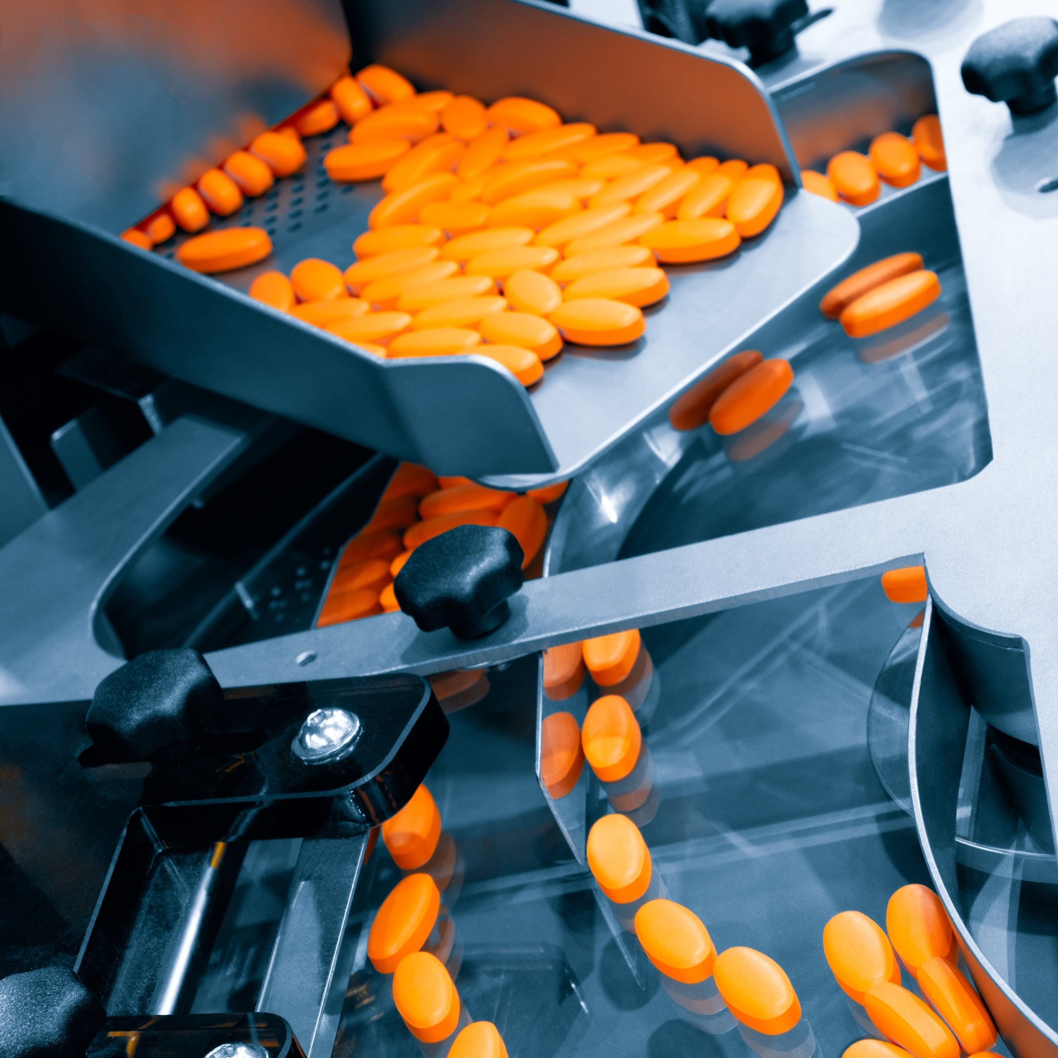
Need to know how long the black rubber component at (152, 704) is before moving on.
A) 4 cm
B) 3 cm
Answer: B
